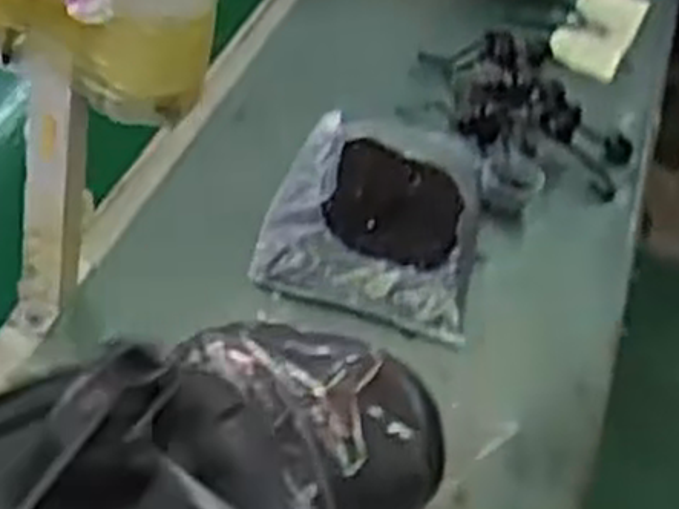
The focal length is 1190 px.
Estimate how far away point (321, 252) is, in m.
1.260
